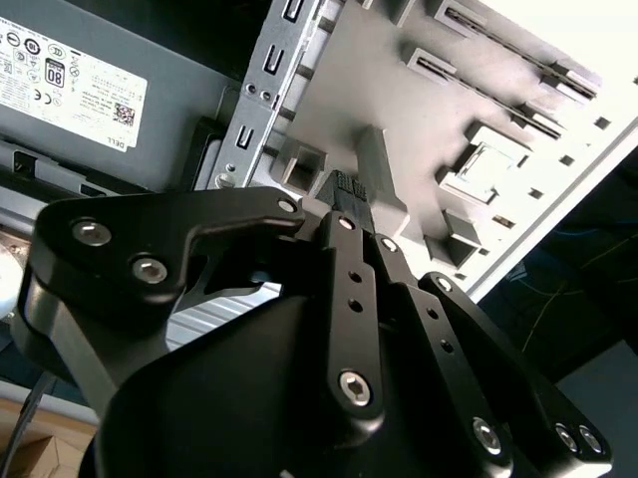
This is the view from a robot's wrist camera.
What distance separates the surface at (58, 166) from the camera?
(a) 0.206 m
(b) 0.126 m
(a) 0.206 m

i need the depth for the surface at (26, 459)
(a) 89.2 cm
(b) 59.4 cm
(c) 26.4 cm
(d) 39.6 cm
(a) 89.2 cm

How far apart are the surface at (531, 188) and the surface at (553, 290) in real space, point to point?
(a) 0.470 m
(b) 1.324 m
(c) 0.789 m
(b) 1.324 m

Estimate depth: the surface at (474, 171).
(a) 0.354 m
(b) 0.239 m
(a) 0.354 m

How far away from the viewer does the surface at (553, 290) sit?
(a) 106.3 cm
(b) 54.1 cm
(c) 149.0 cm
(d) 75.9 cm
(c) 149.0 cm

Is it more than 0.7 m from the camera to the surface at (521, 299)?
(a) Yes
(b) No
(a) Yes

